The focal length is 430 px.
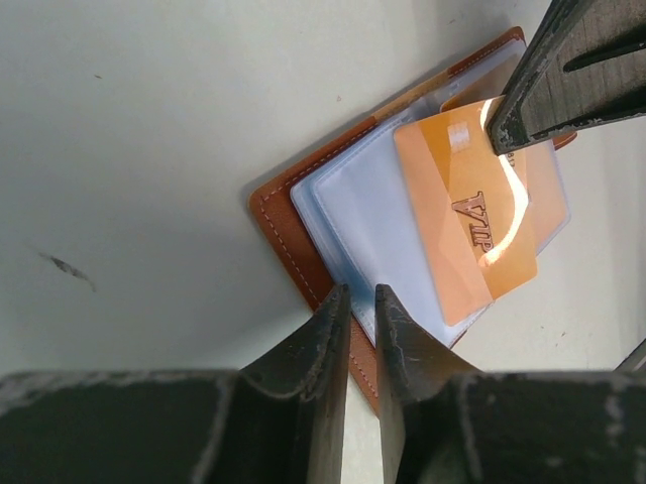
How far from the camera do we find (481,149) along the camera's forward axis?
169 millimetres

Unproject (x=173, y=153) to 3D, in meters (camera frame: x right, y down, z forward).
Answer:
(-0.041, -0.024, 0.124)

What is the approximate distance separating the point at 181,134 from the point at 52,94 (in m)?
0.030

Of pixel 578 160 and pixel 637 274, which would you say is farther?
pixel 637 274

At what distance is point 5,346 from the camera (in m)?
0.107

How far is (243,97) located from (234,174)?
0.077 ft

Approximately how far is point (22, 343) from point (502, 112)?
16.4 cm

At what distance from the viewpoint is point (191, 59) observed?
0.409ft

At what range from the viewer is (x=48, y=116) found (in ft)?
0.356

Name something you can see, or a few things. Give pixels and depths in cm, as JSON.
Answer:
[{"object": "orange card", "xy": [460, 202], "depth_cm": 16.9}]

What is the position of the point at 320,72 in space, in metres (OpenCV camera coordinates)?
(-0.001, -0.057, 0.146)

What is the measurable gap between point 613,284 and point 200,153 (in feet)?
0.921

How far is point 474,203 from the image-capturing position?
172 mm

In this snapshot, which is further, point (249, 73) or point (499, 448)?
point (249, 73)

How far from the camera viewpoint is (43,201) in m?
0.109

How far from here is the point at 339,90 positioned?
0.151m

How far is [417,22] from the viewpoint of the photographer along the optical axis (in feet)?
0.550
